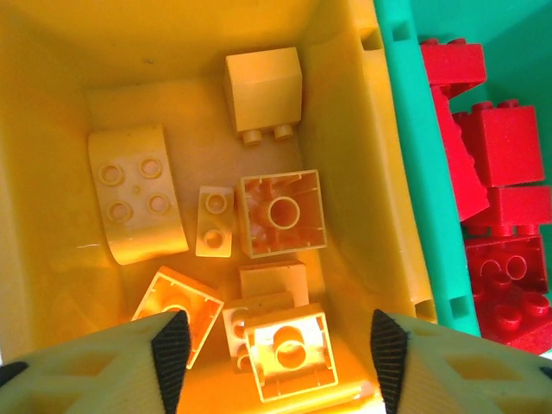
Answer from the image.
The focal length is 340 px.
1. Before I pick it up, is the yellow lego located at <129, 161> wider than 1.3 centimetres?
Yep
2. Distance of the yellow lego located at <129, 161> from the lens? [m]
Maybe 0.144 metres.
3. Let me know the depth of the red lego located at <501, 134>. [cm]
That's 16.3 centimetres.
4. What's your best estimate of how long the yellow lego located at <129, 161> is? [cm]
5.9 centimetres.
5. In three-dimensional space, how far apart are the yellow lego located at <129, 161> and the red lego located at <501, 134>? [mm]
Approximately 176 millimetres.
